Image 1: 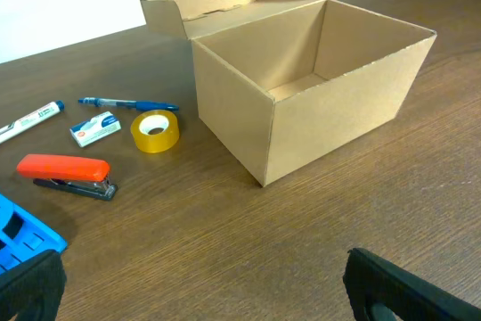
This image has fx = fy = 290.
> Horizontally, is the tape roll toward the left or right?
Left.
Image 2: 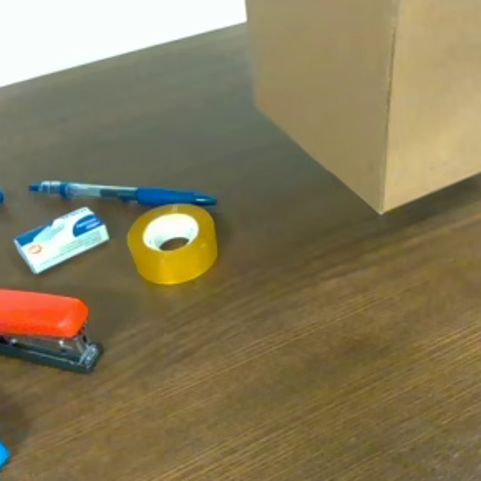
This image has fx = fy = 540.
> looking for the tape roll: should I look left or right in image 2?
Left.
